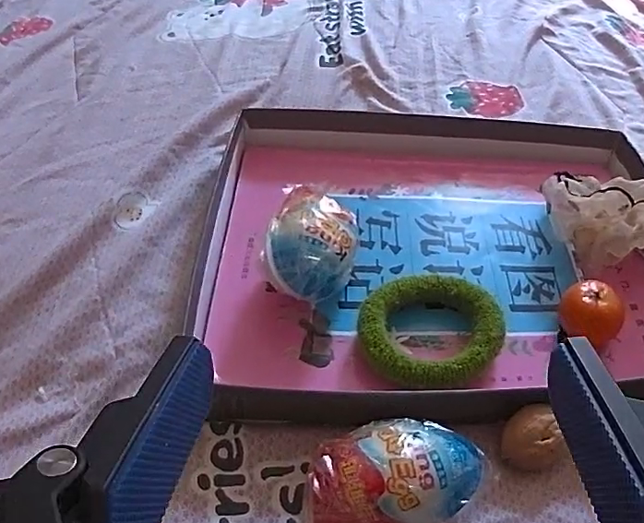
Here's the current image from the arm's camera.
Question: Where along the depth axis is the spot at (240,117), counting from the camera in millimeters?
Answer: 397 mm

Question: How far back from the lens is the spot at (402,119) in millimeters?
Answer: 405 mm

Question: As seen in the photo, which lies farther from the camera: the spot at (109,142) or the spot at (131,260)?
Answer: the spot at (109,142)

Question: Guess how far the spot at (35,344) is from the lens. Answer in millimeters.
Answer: 294 mm

